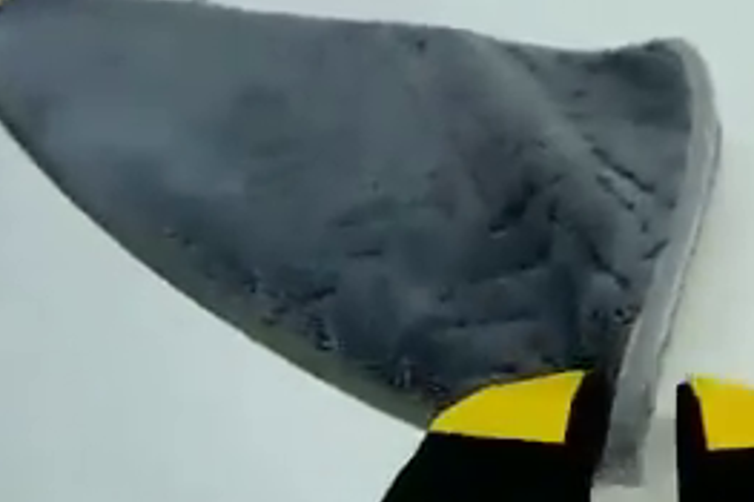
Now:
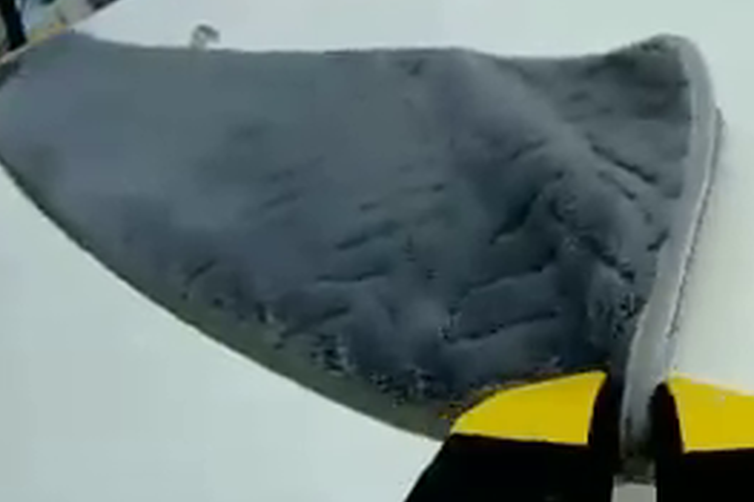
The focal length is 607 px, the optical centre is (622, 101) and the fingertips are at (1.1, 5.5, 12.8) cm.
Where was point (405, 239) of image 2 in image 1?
[400, 224]
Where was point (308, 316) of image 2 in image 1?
[298, 295]
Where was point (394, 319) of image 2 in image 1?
[384, 305]
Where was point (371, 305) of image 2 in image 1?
[361, 288]
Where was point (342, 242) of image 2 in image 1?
[337, 220]
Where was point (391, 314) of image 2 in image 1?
[381, 299]
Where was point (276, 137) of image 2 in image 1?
[273, 105]
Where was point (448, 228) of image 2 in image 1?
[443, 216]
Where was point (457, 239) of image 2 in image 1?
[451, 229]
